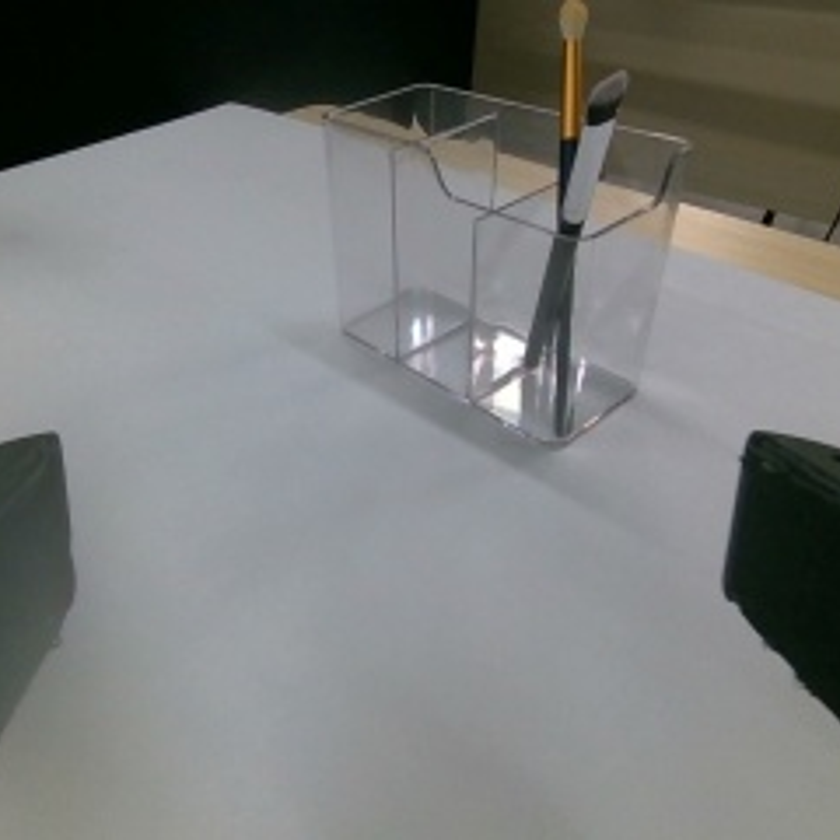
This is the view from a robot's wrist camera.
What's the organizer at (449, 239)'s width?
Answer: 13 centimeters.
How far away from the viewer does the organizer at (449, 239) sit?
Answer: 27 centimeters.
